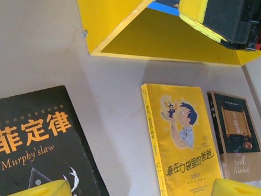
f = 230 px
Tell me how far the end effector's fingertips are from the black book near column 20, row 152. (in millimetres) Answer: ~207 millimetres.
